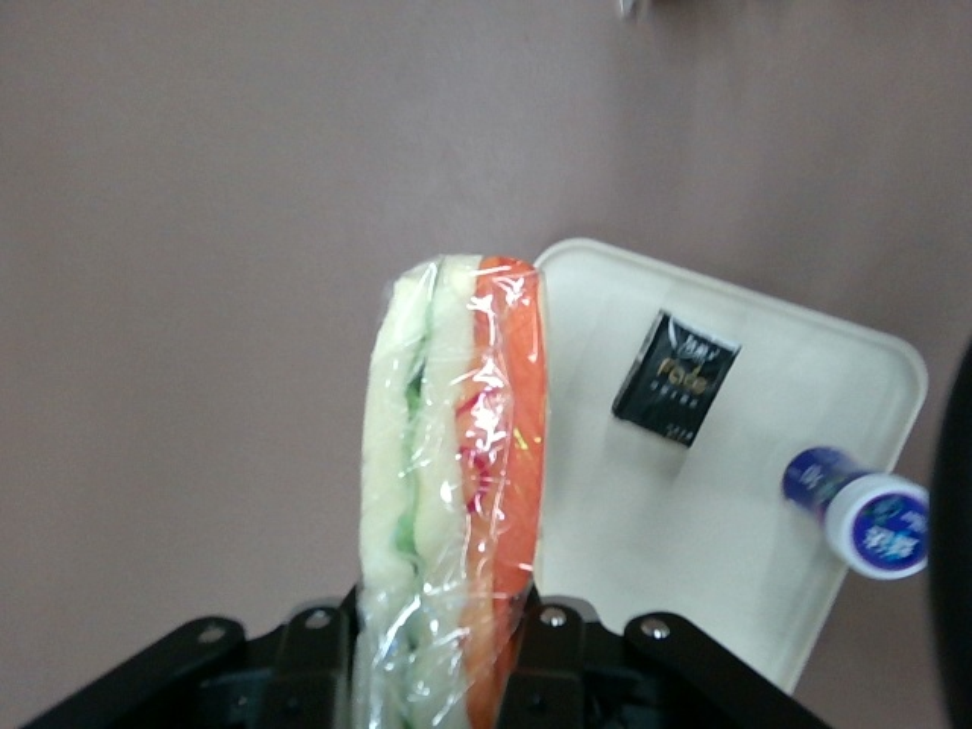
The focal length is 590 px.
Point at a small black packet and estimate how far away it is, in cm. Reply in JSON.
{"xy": [679, 368], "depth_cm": 35.8}
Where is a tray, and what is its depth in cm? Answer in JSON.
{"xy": [653, 524], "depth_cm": 40.2}
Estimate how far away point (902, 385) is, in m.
0.379
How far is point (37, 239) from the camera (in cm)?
40.5
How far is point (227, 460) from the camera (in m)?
0.420
